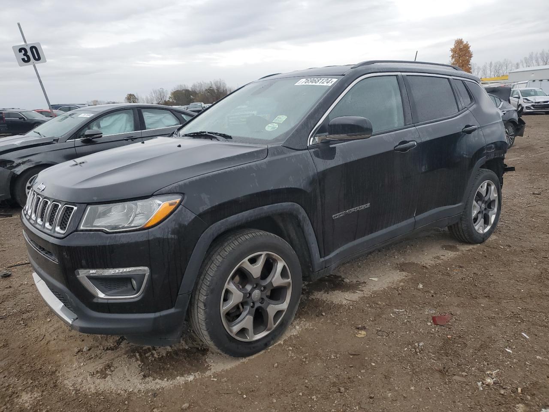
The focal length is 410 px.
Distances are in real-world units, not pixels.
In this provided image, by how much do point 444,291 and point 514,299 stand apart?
0.51 m

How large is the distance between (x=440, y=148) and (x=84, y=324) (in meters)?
3.09

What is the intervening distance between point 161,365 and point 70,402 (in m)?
0.52

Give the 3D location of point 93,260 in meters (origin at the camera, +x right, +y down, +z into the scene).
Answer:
(-0.94, 0.28, 2.10)

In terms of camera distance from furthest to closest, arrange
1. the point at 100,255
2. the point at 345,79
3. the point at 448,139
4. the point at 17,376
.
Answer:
1. the point at 448,139
2. the point at 345,79
3. the point at 17,376
4. the point at 100,255

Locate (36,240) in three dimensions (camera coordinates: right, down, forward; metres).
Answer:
(-1.40, 0.20, 2.39)

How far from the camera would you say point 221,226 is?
90.7 inches

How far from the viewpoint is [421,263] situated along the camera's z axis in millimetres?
3938

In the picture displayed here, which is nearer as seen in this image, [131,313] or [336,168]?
[131,313]

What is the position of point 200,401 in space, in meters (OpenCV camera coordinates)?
(-0.41, 1.08, 2.24)

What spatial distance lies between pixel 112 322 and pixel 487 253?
3579mm

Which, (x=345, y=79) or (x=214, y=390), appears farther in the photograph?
(x=345, y=79)

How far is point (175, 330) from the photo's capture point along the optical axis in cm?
228

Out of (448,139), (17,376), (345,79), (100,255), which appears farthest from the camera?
(448,139)

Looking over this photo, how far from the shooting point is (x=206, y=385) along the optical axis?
93.0 inches

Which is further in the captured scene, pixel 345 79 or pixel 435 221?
pixel 435 221

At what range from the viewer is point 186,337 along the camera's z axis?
284 centimetres

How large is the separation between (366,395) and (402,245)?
241 cm

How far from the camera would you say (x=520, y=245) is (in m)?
4.27

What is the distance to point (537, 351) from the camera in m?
2.53

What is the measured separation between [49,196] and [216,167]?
98cm

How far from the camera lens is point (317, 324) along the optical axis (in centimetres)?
294

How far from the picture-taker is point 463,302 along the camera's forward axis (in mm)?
3166
